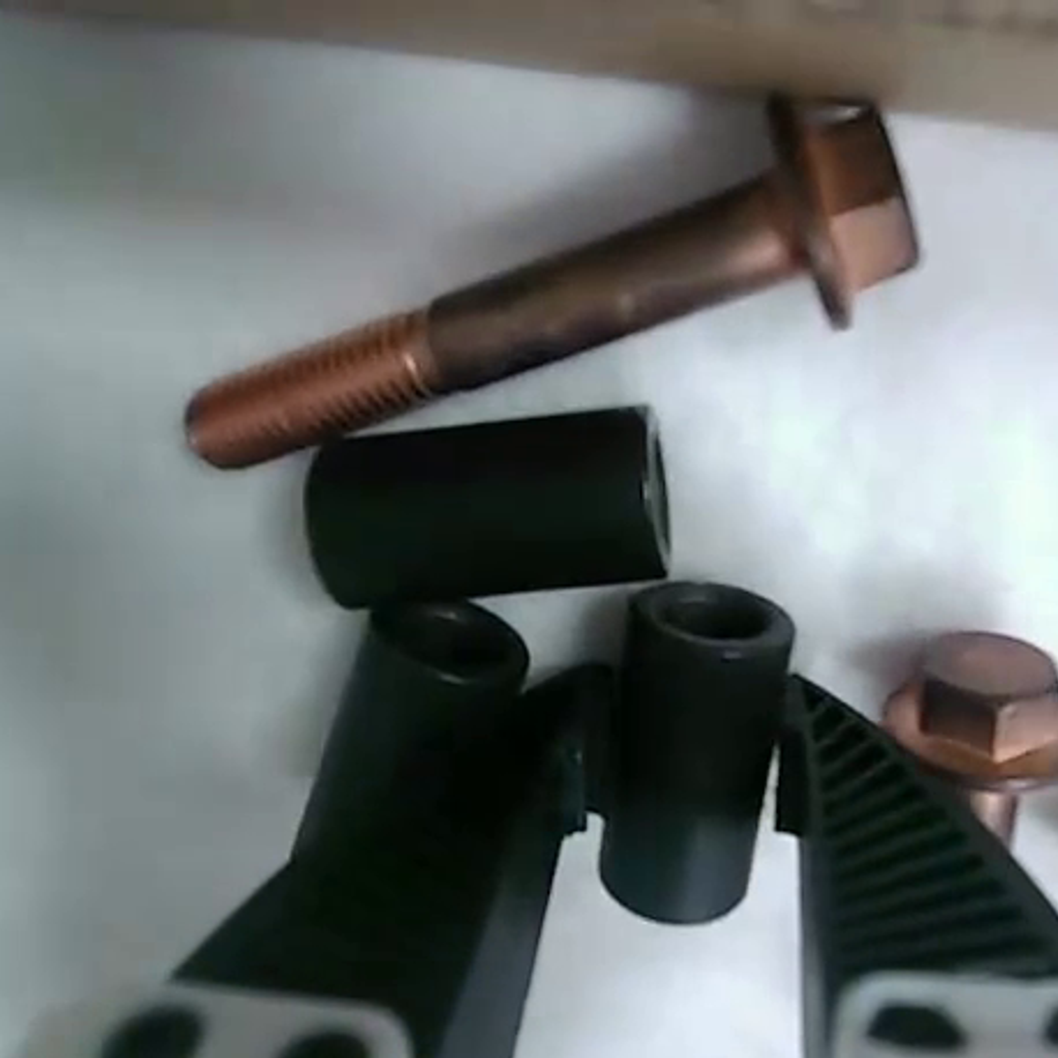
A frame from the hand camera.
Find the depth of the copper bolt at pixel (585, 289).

Around 11.2 centimeters.

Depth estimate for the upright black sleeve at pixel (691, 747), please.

Around 12.3 centimeters.

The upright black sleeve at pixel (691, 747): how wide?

Around 1.9 centimeters.

